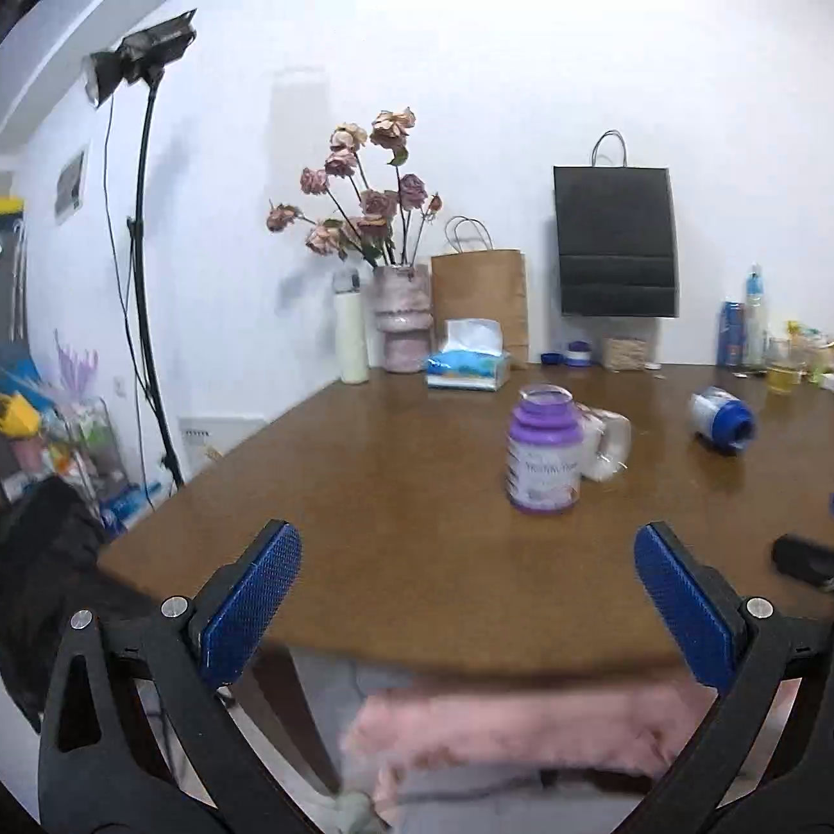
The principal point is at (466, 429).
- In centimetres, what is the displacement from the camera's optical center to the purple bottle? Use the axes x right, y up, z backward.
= (6.4, -2.2, -31.0)
